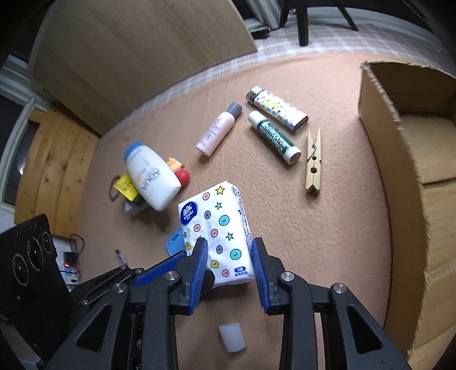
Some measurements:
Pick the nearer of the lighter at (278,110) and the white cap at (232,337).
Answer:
Looks like the white cap.
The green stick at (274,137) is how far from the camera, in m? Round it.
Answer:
0.15 meters or so.
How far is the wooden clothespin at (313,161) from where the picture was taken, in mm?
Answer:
The wooden clothespin at (313,161) sits about 129 millimeters away.
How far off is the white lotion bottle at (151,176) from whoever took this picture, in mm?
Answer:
Somewhere near 171 millimeters.
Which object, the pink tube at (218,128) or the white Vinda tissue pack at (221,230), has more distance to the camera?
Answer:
It would be the pink tube.
